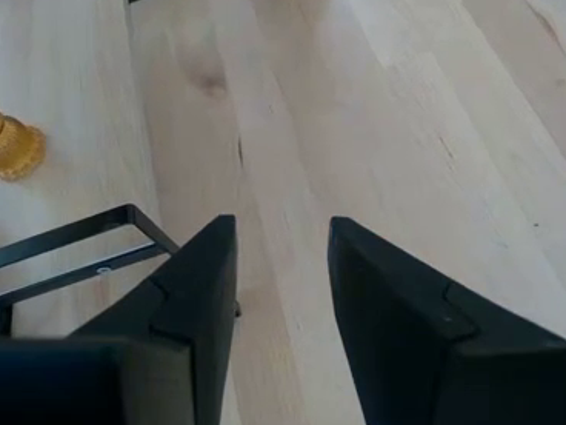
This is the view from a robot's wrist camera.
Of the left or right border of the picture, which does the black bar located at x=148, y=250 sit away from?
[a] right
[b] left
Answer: a
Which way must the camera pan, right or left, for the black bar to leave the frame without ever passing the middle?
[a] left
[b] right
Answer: b
